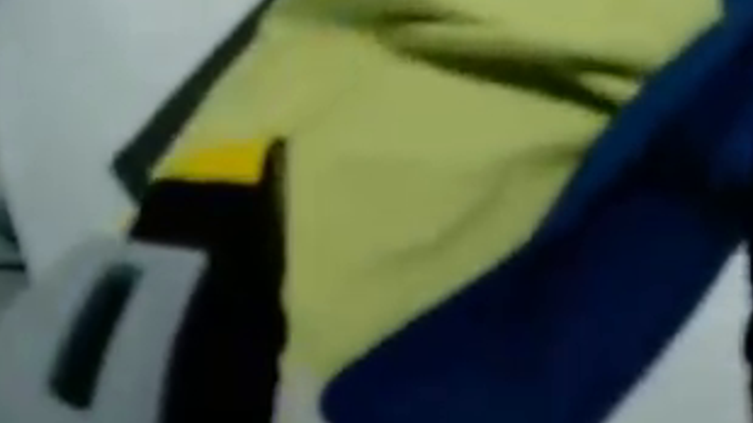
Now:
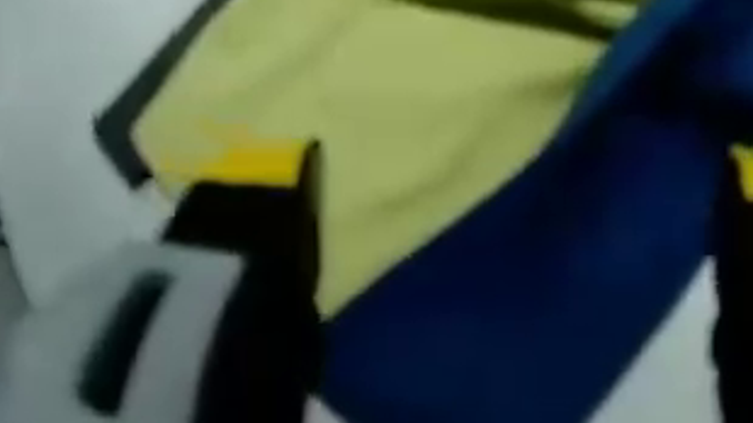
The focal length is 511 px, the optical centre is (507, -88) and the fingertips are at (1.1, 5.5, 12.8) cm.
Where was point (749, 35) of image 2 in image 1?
[749, 112]
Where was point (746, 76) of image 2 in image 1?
[746, 154]
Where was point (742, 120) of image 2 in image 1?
[741, 195]
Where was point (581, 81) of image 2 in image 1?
[584, 151]
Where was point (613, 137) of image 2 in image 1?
[611, 209]
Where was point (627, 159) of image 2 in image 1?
[625, 229]
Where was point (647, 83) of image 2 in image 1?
[645, 161]
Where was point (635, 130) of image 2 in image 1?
[632, 202]
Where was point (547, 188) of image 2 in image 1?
[548, 257]
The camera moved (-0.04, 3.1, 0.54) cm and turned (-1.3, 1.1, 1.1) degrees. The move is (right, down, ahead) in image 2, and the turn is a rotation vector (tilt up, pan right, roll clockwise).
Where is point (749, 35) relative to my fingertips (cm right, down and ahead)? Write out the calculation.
Match in image 1: (749, 112)
Lens distortion: too large to triangulate
Estimated depth ≈ 17.6 cm
Right of the camera ≈ 9.3 cm
Down from the camera ≈ 4.7 cm
From the fingertips = (right, down, depth) − fingertips = (9.3, 4.7, 17.6) − (1.1, 5.5, 12.8) = (8.2, -0.8, 4.8) cm
If I closed now, would that point be between the fingertips? no
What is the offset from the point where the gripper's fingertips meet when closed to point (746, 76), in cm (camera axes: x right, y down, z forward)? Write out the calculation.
Match in image 1: (746, 154)
Lens distortion: too large to triangulate
Estimated depth ≈ 16.2 cm
Right of the camera ≈ 8.6 cm
Down from the camera ≈ 5.9 cm
From the fingertips = (right, down, depth) − fingertips = (8.6, 5.9, 16.2) − (1.1, 5.5, 12.8) = (7.5, 0.4, 3.4) cm
If I closed now, would that point be between the fingertips? no
